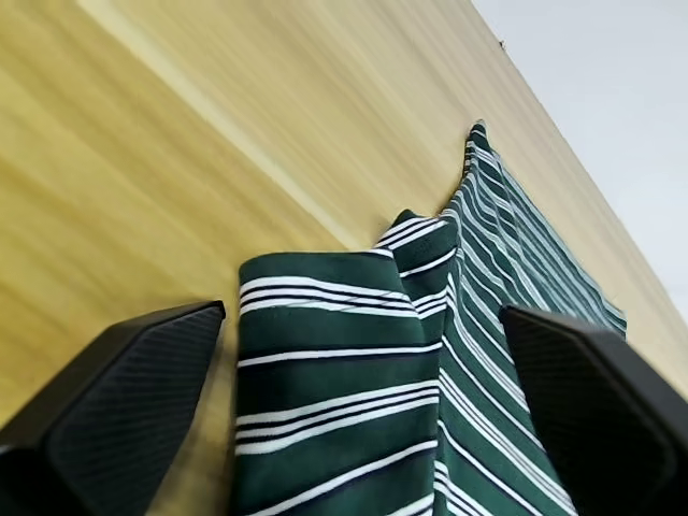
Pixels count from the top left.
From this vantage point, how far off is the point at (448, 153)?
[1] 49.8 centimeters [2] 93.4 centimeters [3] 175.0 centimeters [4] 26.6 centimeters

4

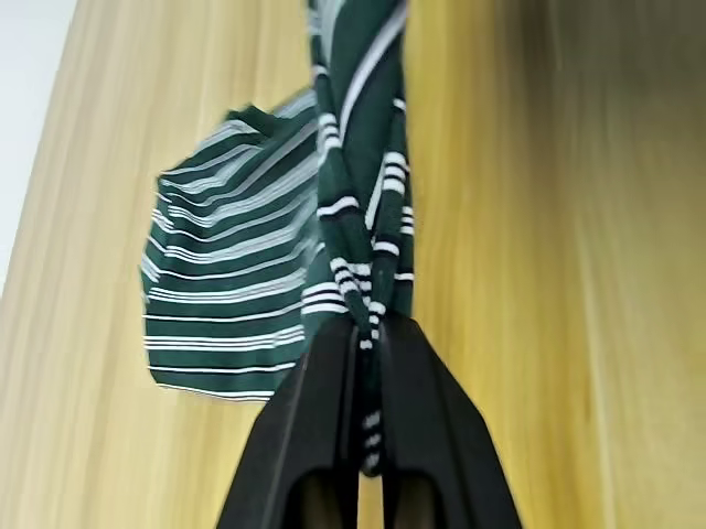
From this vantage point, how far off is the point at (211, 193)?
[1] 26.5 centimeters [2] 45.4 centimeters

1

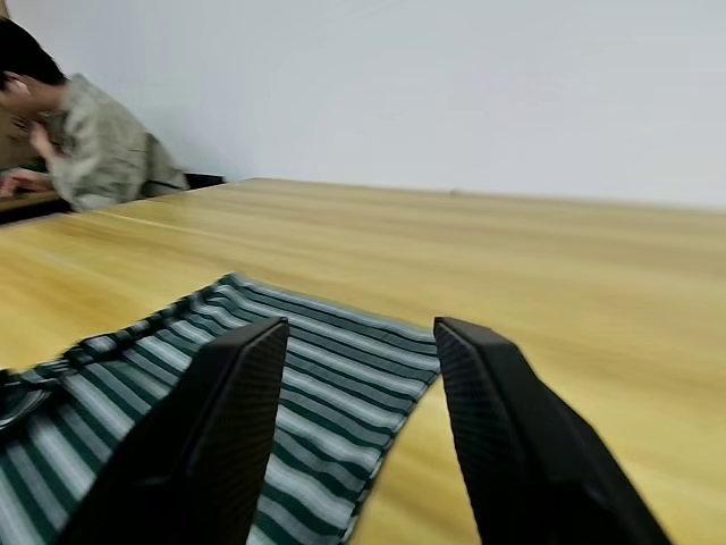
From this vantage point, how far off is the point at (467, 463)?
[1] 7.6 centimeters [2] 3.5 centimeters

1

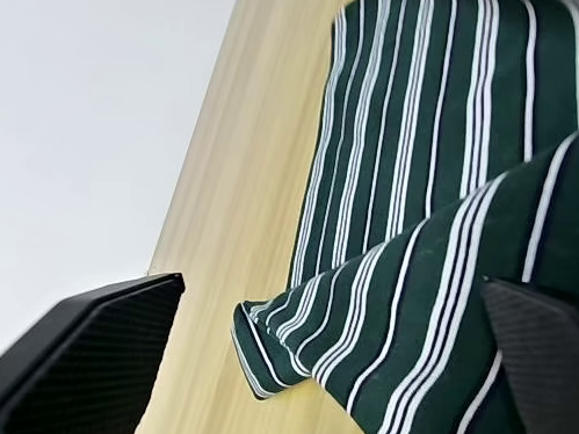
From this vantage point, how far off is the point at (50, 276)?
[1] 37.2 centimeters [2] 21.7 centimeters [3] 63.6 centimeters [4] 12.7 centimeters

3

